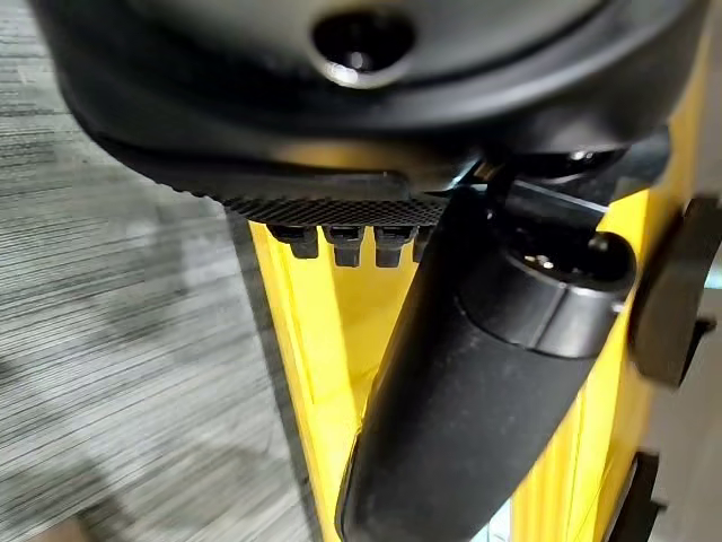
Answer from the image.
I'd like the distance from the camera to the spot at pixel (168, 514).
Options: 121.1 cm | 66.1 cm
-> 66.1 cm
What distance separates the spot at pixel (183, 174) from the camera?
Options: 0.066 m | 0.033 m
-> 0.066 m
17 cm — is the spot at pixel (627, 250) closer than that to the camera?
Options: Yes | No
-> Yes
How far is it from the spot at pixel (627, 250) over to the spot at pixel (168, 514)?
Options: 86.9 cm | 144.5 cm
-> 86.9 cm
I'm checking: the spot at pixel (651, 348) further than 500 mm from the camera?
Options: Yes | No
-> No
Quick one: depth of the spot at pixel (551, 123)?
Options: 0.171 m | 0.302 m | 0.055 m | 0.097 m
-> 0.055 m
